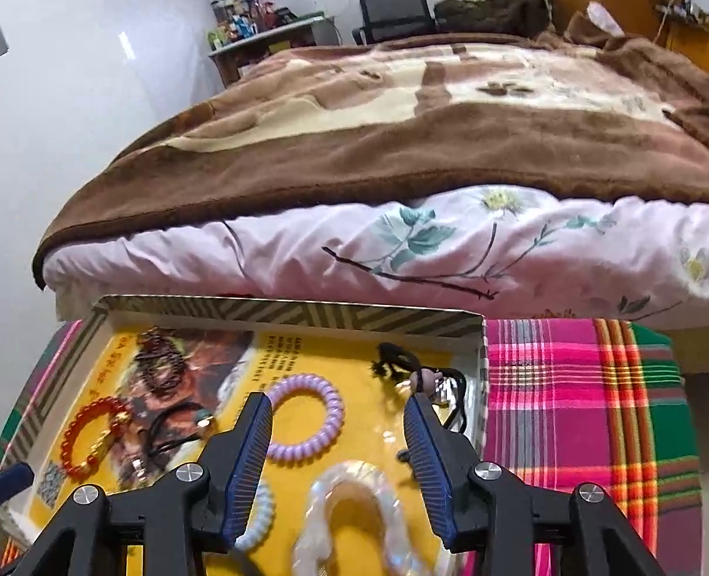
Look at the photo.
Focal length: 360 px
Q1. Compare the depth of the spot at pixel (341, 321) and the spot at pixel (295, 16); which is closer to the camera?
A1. The spot at pixel (341, 321).

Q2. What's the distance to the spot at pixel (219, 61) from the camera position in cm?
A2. 191.4 cm.

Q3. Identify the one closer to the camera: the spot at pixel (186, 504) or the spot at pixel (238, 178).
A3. The spot at pixel (186, 504).

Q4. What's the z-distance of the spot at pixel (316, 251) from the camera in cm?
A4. 40.2 cm.

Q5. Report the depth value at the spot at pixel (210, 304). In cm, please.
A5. 24.0 cm.

